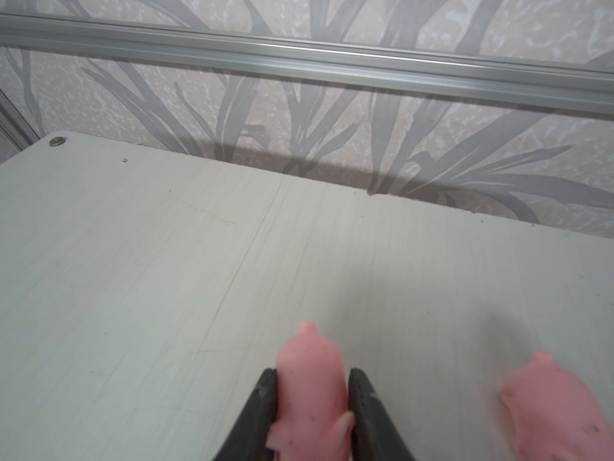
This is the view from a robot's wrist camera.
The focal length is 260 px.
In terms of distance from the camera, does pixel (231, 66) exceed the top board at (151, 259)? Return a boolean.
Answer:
true
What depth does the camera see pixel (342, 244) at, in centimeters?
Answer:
17.3 centimeters
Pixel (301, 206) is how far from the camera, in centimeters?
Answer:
19.4 centimeters
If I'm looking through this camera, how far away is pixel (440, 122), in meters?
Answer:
0.333 meters
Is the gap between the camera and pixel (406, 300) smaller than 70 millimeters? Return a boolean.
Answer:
false
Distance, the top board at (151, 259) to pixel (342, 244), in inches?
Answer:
4.8 inches
